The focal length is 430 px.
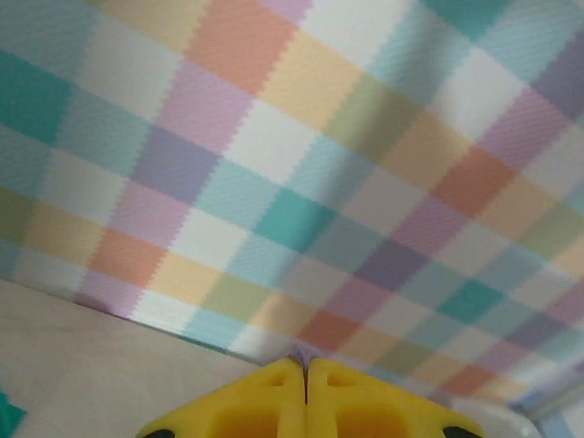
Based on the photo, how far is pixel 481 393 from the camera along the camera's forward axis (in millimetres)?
894

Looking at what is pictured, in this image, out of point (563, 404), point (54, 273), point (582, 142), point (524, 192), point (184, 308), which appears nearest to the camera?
point (582, 142)

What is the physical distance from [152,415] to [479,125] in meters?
0.582

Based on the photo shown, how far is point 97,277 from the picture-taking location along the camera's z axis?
2.091ft

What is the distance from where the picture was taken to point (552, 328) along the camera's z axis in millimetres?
771

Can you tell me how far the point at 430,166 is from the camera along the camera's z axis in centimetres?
54.8

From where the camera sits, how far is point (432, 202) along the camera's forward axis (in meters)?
0.583

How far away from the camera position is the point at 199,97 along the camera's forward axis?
48.1 centimetres

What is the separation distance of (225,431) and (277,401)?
10 millimetres

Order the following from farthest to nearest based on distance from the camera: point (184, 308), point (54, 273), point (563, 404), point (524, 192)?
point (563, 404)
point (184, 308)
point (54, 273)
point (524, 192)

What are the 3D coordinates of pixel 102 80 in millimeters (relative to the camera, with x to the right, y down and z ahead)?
(-204, -149, 464)

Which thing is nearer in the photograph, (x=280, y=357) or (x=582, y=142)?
(x=582, y=142)

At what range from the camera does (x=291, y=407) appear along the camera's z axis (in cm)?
6.9

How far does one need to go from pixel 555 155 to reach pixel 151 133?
1.666 feet

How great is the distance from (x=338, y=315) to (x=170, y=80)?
1.476 feet

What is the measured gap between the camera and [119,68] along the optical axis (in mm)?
457

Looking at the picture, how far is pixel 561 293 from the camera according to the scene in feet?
2.334

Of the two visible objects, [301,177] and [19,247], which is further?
[19,247]

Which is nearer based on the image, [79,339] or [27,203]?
[27,203]

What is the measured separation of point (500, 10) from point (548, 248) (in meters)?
0.381

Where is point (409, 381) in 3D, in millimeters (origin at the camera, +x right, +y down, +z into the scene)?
(235, 325, 847)

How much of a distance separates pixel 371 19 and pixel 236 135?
19.6 centimetres

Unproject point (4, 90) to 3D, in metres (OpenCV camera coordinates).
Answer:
(-0.309, -0.139, 0.466)
